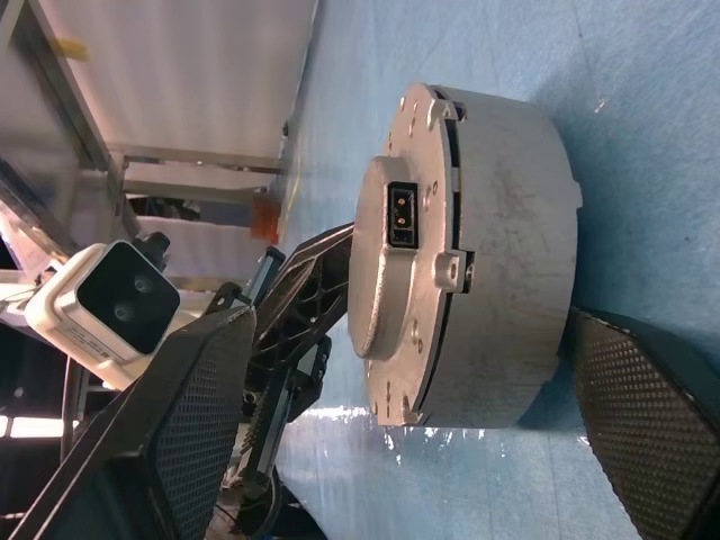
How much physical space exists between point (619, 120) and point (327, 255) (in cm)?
8.7

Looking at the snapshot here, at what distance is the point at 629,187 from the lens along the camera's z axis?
0.097 meters

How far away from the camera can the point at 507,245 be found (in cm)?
8.2

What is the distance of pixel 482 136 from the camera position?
8.9cm

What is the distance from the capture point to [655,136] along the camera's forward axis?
92mm

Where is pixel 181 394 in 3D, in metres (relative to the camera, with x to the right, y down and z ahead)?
(-0.026, 0.018, 0.065)

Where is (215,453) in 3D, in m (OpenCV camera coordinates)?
(-0.025, 0.033, 0.079)

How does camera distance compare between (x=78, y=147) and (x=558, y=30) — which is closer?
(x=558, y=30)

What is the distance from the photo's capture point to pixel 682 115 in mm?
87

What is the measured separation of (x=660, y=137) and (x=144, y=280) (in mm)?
179

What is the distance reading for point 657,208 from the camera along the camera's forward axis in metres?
0.091

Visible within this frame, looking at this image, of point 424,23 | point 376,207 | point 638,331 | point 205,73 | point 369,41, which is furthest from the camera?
point 205,73

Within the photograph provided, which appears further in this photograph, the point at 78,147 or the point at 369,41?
the point at 78,147

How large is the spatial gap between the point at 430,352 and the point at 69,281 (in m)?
0.154

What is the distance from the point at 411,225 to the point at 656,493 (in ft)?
0.200

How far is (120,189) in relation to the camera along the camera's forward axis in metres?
1.080

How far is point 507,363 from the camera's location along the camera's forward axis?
8.7 cm

